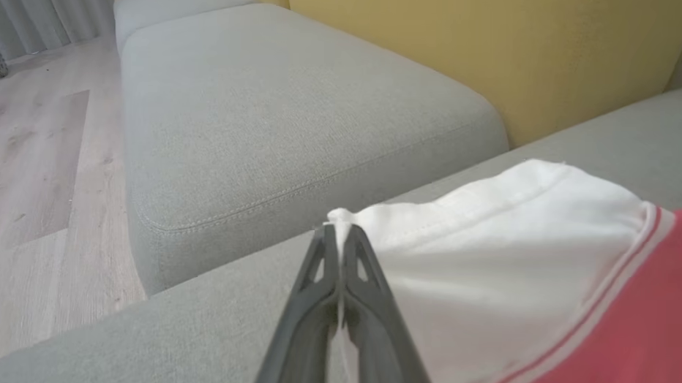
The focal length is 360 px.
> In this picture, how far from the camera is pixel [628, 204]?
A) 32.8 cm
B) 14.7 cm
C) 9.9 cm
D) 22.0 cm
B)
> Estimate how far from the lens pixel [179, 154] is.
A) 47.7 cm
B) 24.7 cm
A)
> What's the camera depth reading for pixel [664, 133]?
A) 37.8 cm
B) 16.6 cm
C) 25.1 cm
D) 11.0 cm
A)
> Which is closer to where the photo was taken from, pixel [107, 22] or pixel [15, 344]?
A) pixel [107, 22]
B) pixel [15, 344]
B)
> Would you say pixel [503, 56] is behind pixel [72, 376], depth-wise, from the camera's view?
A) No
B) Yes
B)
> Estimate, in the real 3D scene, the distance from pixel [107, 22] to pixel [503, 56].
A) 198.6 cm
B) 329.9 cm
B)
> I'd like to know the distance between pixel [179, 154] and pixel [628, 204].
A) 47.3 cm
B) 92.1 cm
A)
